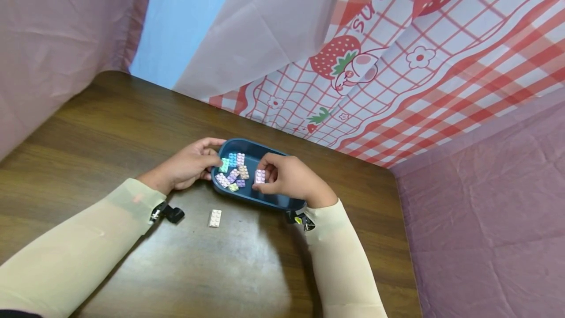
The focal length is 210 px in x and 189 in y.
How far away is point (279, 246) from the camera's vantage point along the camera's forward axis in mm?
512

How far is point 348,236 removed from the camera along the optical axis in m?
0.407

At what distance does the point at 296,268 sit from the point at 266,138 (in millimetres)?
394

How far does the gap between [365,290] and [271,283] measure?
0.191m

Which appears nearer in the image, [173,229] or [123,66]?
[173,229]

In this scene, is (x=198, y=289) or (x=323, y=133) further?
(x=323, y=133)

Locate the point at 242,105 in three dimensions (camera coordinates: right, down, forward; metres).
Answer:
(-0.104, -0.175, 0.638)

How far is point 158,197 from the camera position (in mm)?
396

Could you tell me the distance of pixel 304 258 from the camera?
1.685 ft

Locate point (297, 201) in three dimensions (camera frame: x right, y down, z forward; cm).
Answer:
(5.4, 13.1, 58.3)

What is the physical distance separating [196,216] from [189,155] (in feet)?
0.500

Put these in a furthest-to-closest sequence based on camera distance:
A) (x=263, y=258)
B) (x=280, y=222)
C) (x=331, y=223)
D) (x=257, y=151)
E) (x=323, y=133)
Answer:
(x=323, y=133) > (x=257, y=151) > (x=280, y=222) > (x=263, y=258) > (x=331, y=223)

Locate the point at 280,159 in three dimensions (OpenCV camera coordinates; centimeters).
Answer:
(0.6, 0.2, 45.2)

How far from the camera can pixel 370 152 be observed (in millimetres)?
736

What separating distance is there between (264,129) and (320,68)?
0.921 feet

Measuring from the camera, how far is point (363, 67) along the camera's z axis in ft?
1.476

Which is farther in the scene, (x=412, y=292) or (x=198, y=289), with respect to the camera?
(x=412, y=292)

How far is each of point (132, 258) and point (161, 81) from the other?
482 mm

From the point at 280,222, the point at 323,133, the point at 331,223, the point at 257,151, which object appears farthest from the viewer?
the point at 323,133

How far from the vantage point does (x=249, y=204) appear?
533 millimetres

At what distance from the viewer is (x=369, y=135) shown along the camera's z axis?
653 millimetres

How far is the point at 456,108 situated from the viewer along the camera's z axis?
0.555m

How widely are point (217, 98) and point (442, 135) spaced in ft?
2.251
